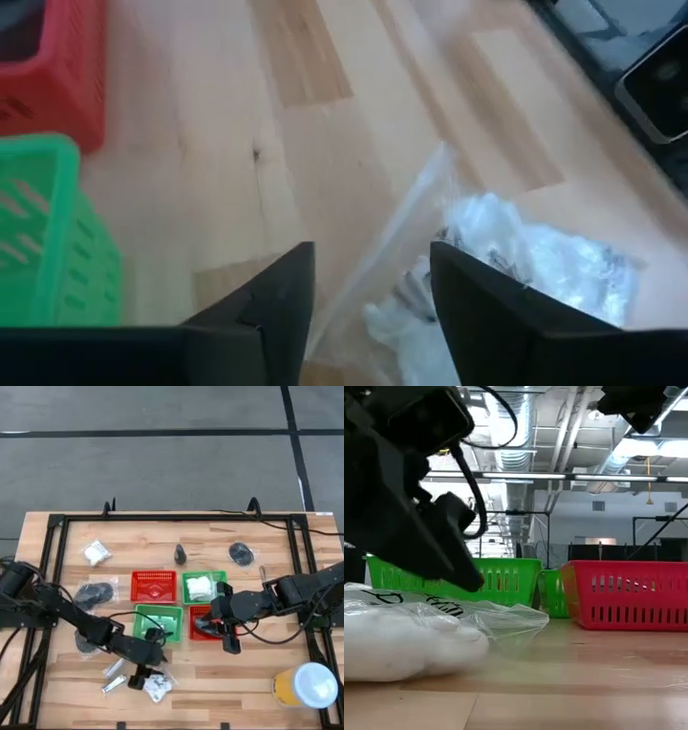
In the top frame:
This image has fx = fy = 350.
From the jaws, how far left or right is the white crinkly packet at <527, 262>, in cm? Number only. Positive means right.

+5.5

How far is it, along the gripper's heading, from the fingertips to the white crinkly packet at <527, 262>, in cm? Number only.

1.2

